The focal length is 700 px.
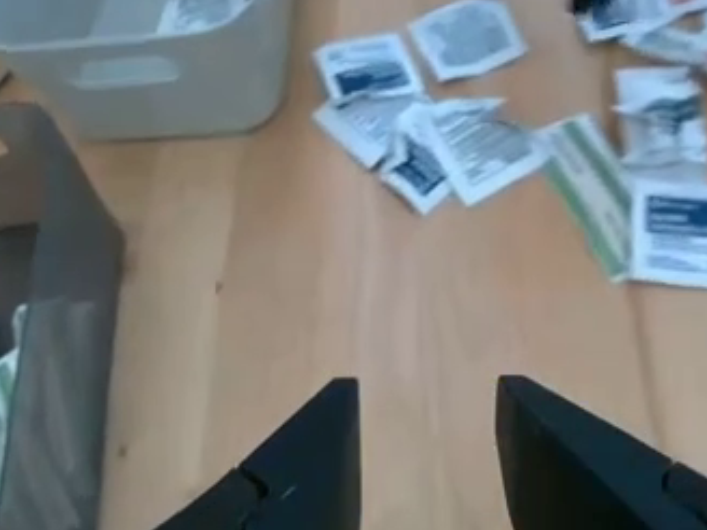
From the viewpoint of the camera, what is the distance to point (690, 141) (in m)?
0.320

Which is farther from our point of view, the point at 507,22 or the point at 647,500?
the point at 507,22

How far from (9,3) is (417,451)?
0.968 ft

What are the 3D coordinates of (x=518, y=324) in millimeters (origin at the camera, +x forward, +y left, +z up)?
(306, -72, -26)

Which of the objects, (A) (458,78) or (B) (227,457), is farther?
(A) (458,78)

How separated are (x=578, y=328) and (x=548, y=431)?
9.07 inches

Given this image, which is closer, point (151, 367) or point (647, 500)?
point (647, 500)

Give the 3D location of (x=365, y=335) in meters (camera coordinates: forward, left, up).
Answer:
(0.315, -0.005, -0.032)

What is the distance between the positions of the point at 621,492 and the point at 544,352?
239 millimetres

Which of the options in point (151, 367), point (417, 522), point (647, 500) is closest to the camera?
point (647, 500)

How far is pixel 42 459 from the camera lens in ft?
0.845

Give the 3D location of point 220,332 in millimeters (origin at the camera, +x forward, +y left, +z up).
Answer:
(325, 62, -32)

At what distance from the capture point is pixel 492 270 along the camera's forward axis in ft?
1.048

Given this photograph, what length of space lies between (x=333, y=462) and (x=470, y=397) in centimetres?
22.8

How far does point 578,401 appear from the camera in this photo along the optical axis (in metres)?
0.287

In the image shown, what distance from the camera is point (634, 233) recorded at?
0.314 m

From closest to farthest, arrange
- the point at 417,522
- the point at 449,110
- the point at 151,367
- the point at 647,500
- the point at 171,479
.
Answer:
the point at 647,500, the point at 417,522, the point at 171,479, the point at 151,367, the point at 449,110

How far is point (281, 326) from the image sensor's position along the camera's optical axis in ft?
1.058

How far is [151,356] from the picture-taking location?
32.5cm

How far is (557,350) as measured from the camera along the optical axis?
11.75 inches

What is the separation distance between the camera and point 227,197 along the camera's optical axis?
360mm

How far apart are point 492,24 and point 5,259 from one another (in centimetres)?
28.7

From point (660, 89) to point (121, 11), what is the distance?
0.313m
